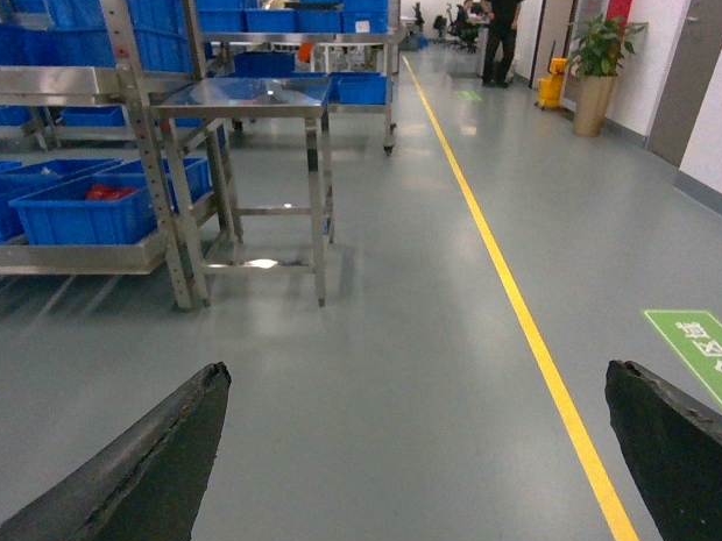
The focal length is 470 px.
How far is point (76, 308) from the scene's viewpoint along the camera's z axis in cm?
189.7

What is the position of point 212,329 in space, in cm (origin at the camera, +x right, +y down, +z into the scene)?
(-55.6, 22.3, 176.8)

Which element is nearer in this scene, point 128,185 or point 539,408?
point 539,408

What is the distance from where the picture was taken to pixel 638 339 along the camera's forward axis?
5.563 feet

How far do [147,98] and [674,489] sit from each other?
167.5cm

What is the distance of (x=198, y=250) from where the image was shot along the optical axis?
177.6 centimetres

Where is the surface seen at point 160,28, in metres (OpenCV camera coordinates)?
(-0.764, -0.923, 1.810)

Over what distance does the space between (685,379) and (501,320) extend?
2.052 ft

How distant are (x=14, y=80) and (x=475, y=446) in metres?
1.609

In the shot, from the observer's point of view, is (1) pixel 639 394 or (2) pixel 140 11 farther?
(2) pixel 140 11

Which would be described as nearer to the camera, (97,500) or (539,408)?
(97,500)

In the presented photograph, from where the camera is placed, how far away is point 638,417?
8.9 cm

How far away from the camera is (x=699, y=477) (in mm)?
75

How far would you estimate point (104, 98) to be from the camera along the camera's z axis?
1369 mm

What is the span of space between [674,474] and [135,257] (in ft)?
5.604

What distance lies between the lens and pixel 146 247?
1.592 meters

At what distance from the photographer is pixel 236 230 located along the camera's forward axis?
2369 mm

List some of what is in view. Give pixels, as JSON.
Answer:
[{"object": "person", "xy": [501, 23]}]
